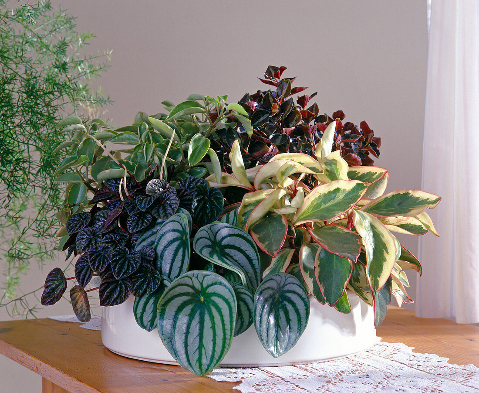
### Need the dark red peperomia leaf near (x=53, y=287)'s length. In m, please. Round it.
around 0.05 meters

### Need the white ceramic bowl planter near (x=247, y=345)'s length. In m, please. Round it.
around 0.31 meters

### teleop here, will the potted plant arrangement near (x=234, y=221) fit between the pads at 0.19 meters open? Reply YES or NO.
NO

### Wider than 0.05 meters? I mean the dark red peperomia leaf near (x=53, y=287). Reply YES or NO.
NO

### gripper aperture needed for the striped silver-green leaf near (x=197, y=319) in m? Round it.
around 0.08 meters

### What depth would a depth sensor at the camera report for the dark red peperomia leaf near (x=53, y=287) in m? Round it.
around 0.76 meters

